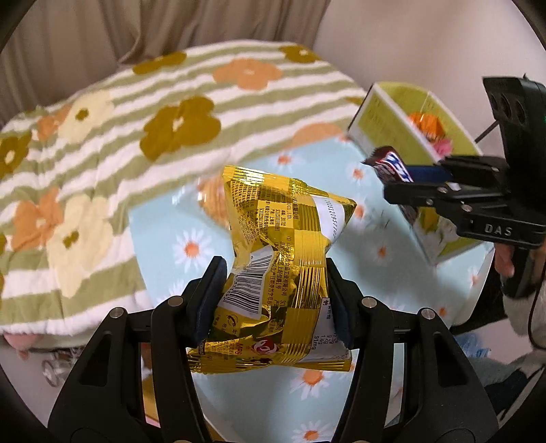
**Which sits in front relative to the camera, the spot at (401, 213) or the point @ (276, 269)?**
The nearer one is the point @ (276, 269).

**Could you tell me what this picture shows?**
A black robotic gripper holds a shiny gold packet over a floral-patterned surface, while a second gripper on the right holds a small dark item near an open container.

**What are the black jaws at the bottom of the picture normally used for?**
Gripping and picking up objects

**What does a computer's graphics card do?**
It produces the images that are shown on the screen.

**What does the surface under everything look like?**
It is covered in light blue material printed with flowers, next to a striped floral fabric.

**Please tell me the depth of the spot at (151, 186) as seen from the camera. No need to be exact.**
0.45 metres from the camera.

